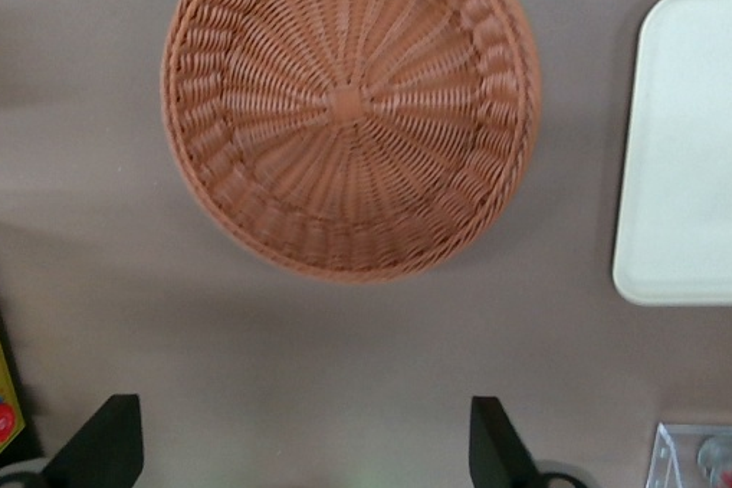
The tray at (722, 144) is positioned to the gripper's right.
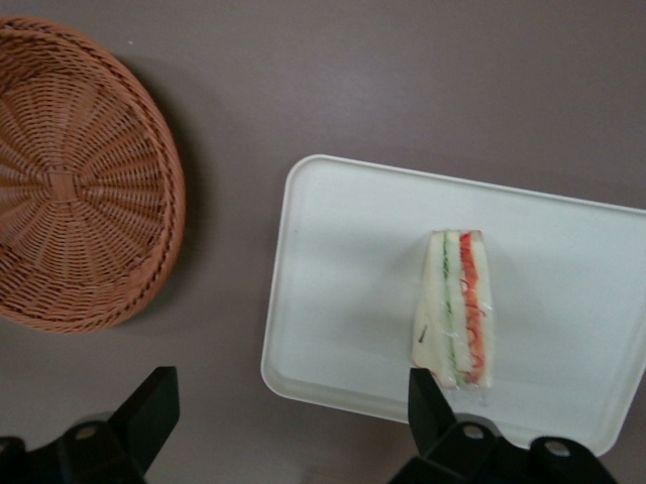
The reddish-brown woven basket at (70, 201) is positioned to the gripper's left.
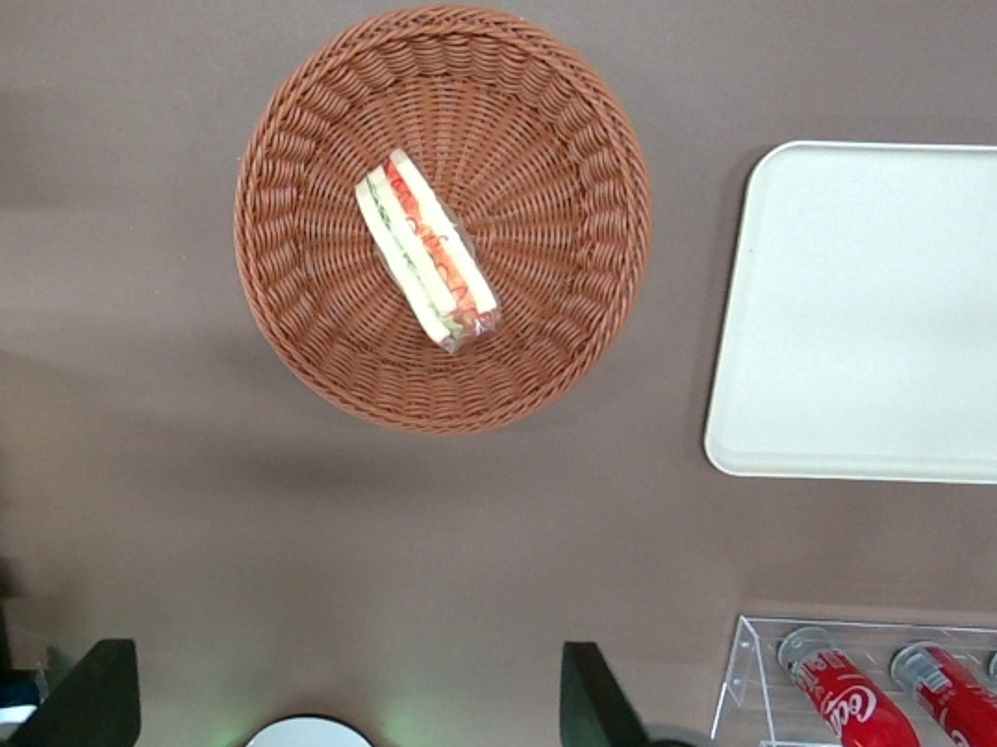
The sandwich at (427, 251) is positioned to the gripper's right.
